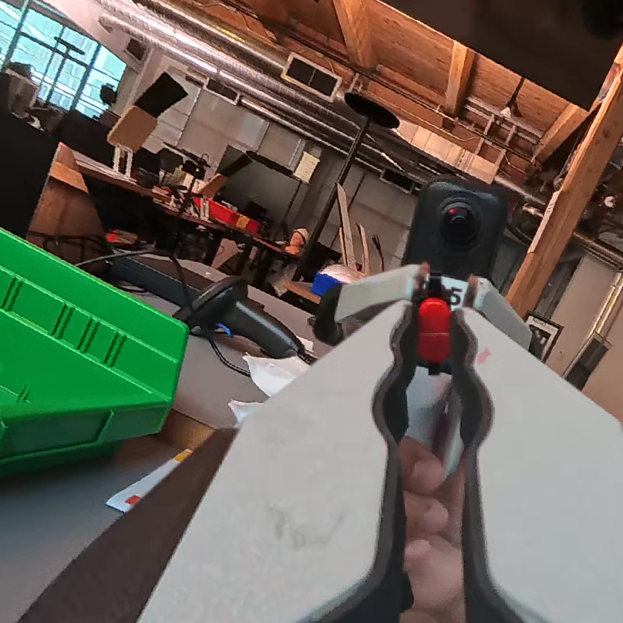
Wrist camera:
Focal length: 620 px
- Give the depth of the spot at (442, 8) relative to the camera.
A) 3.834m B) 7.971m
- A)
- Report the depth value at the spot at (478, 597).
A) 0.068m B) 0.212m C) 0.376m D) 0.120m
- A)
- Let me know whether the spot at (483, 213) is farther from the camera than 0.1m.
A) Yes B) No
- A)
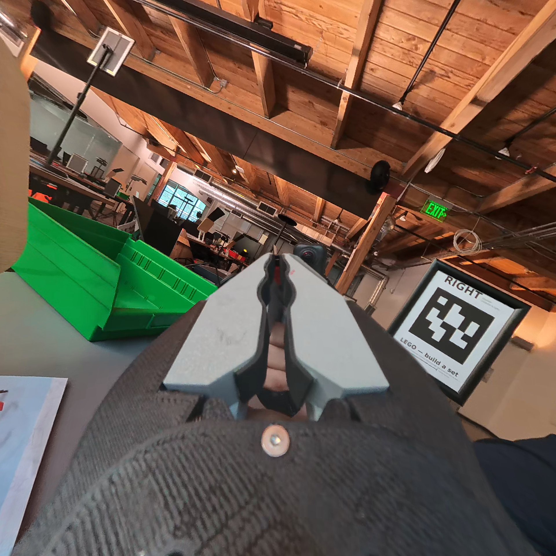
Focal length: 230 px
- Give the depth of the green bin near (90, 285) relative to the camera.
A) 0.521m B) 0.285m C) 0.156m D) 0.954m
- B)
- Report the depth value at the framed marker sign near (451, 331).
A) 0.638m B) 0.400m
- A)
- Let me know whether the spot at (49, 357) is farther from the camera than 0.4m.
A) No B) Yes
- A)
